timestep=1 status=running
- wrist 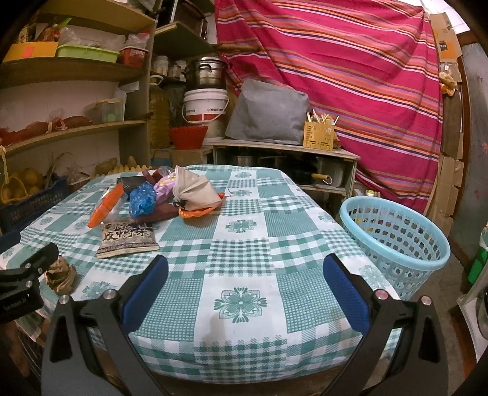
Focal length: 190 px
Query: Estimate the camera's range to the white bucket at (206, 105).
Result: 104.1 centimeters
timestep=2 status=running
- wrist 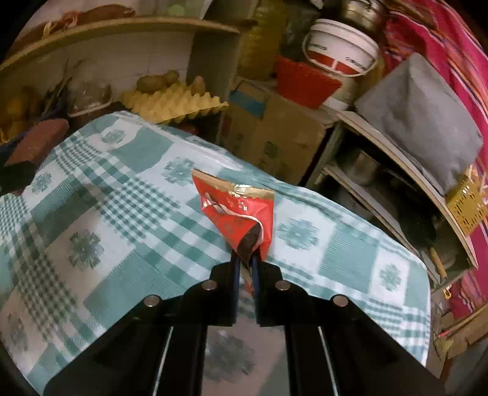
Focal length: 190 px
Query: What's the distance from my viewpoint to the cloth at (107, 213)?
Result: 16.1 centimeters
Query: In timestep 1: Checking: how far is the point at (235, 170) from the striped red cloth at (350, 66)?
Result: 113.8 centimeters
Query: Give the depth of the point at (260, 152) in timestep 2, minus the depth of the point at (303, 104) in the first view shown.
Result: -26.3 centimeters
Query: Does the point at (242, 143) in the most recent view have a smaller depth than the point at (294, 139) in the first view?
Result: yes
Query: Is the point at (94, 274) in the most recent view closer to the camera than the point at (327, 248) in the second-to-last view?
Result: yes
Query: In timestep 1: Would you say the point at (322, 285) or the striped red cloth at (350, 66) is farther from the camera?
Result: the striped red cloth at (350, 66)
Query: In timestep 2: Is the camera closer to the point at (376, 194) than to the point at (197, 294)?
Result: no
